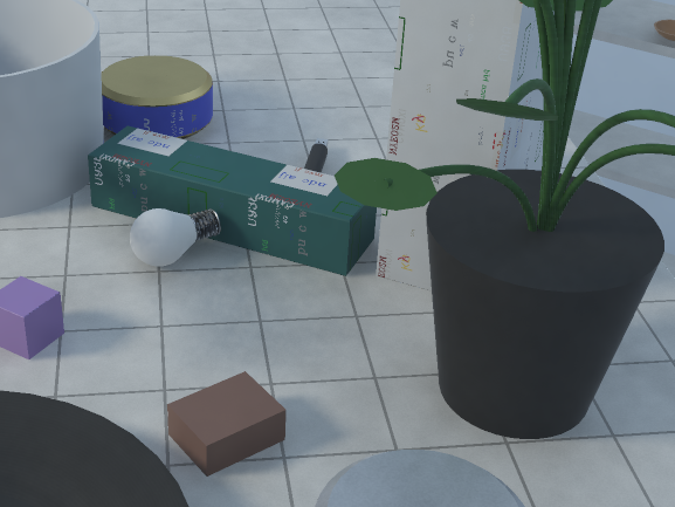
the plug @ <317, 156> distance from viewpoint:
0.744 m.
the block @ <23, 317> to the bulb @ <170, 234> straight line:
0.108 m.
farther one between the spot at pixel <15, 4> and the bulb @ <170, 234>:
The spot at pixel <15, 4>.
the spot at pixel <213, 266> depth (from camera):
0.644 m.
